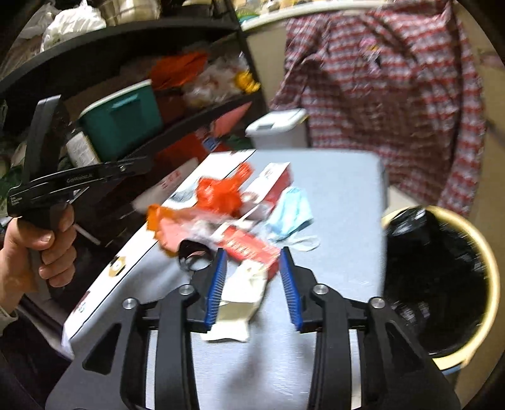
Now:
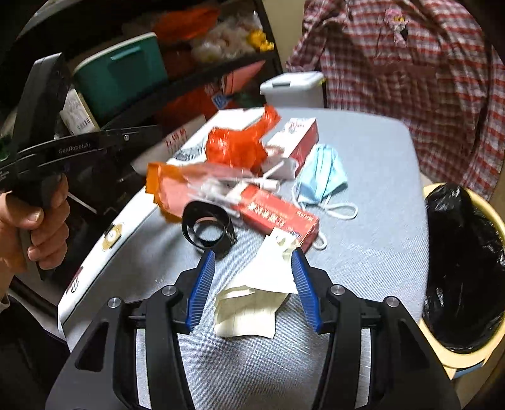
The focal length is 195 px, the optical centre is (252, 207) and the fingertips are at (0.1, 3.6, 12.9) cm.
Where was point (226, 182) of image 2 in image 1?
[211, 224]
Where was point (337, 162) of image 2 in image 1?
[304, 202]
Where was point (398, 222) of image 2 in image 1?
[355, 249]
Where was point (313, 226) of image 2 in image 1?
[276, 257]
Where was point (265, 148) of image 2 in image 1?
[241, 195]
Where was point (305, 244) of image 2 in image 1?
[271, 271]
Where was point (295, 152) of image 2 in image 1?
[268, 196]
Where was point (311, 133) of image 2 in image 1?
[283, 178]
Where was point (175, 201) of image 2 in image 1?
[172, 238]
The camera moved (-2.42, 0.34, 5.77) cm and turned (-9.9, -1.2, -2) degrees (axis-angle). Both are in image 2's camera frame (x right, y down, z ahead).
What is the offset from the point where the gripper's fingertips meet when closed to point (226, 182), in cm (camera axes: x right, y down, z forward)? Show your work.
Match in image 1: (211, 224)
Lens distortion: too large to triangulate
Depth ≈ 24.1 cm
Right of the camera = (x − centre x) × depth / focal length = (226 − 252) × 24.1 / 195 = -3.2 cm
Down from the camera = (y − centre y) × depth / focal length = (182 − 207) × 24.1 / 195 = -3.1 cm
Offset = (right, down, depth) − fingertips = (-3.2, -3.1, 24.1) − (0.1, 3.6, 12.9) = (-3.3, -6.7, 11.2) cm
Would closing now pinch that exact spot? no
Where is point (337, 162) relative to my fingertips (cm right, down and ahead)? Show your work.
Match in image 1: (304, 202)
Lens distortion: too large to triangulate
Depth ≈ 23.0 cm
Right of the camera ≈ 11.0 cm
Down from the camera ≈ -5.8 cm
Offset = (right, down, depth) − fingertips = (11.0, -5.8, 23.0) − (0.1, 3.6, 12.9) = (10.9, -9.4, 10.1) cm
Would closing now pinch that exact spot? no
